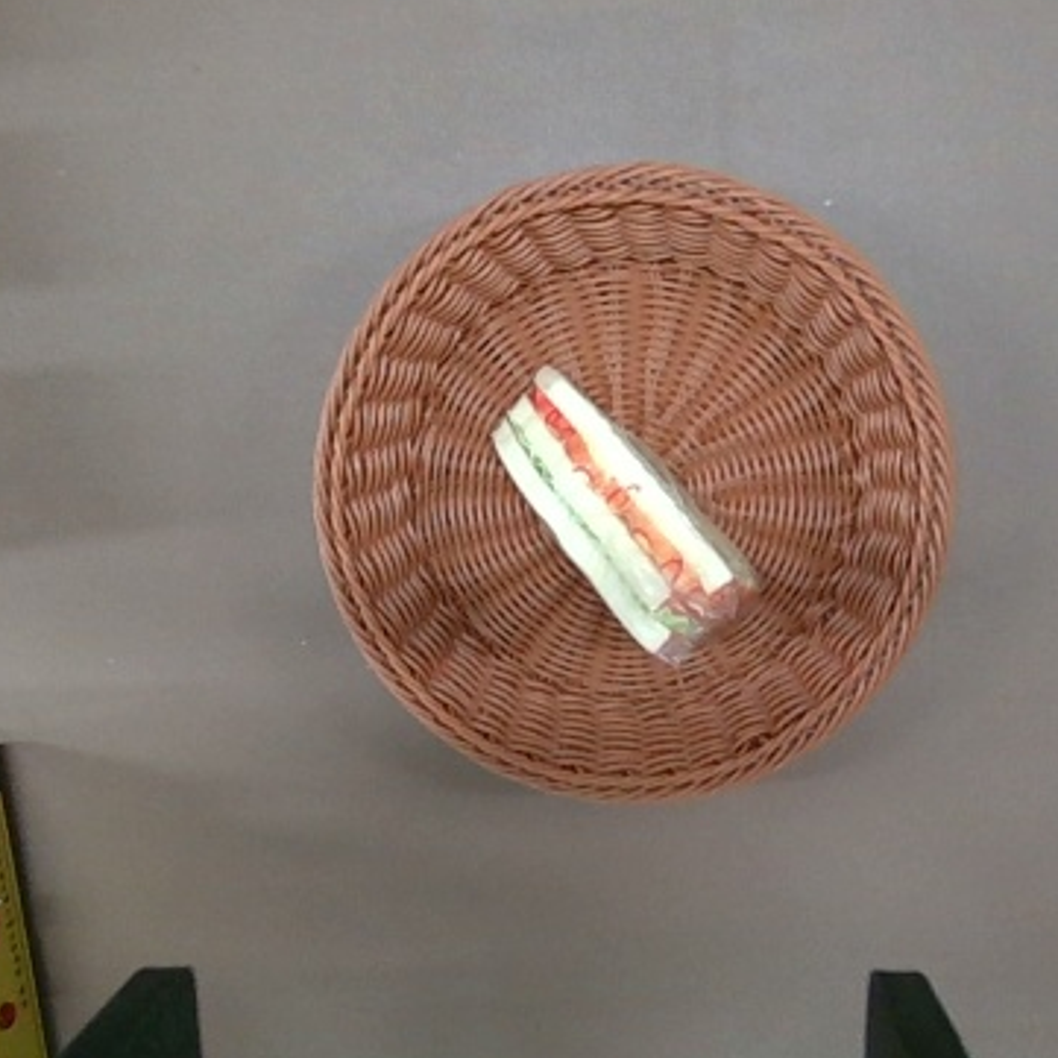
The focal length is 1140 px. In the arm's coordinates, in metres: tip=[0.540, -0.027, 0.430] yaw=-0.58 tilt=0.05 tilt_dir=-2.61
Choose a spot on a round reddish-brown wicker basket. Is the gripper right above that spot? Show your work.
Round reddish-brown wicker basket: at (458, 347)
Going straight down, the gripper lands at: (610, 588)
Offset right in the picture ≈ -0.075 m
Offset up in the picture ≈ 0.100 m
Picture right, in the arm's axes = (cos(yaw), sin(yaw)) = (cos(-0.58), sin(-0.58)) = (0.836, -0.548)
Picture up, in the arm's axes = (-sin(yaw), cos(yaw)) = (0.548, 0.836)
Move = offset right · picture right + offset up · picture up = -0.075 · (0.836, -0.548) + 0.100 · (0.548, 0.836) = (-0.008, 0.125) m
New position = tip + move = (0.540, -0.027) + (-0.008, 0.125) = (0.532, 0.098) m
Length of the move = √((-0.008)² + 0.125²) = 0.125 m
Lined up (within 0.02 m)? 0.125 ≥ 0.02, so no
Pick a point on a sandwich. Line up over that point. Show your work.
Sandwich: at (619, 520)
Going straight down, the gripper lands at: (610, 588)
Offset right in the picture ≈ 0.004 m
Offset up in the picture ≈ 0.027 m
Picture right, in the arm's axes = (cos(yaw), sin(yaw)) = (cos(-0.58), sin(-0.58)) = (0.836, -0.548)
Picture up, in the arm's axes = (-sin(yaw), cos(yaw)) = (0.548, 0.836)
Move = offset right · picture right + offset up · picture up = 0.004 · (0.836, -0.548) + 0.027 · (0.548, 0.836) = (0.018, 0.020) m
New position = tip + move = (0.540, -0.027) + (0.018, 0.020) = (0.558, -0.007) m
Length of the move = √(0.018² + 0.020²) = 0.027 m
Lined up before the move (within 0.02 m)? 0.027 ≥ 0.02, so no
